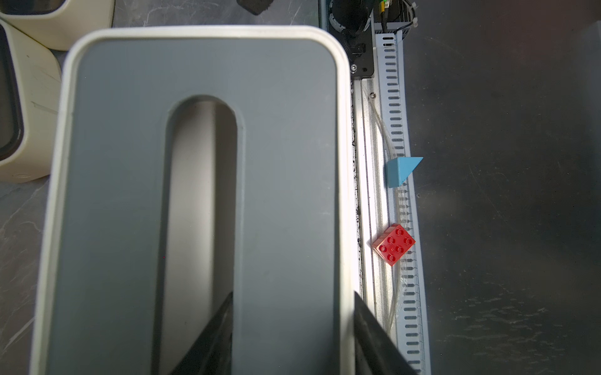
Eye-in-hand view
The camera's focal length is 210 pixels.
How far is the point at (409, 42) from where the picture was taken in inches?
13.8in.
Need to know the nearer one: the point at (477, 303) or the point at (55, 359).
The point at (55, 359).
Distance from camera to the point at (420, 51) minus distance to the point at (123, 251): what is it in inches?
10.4in.
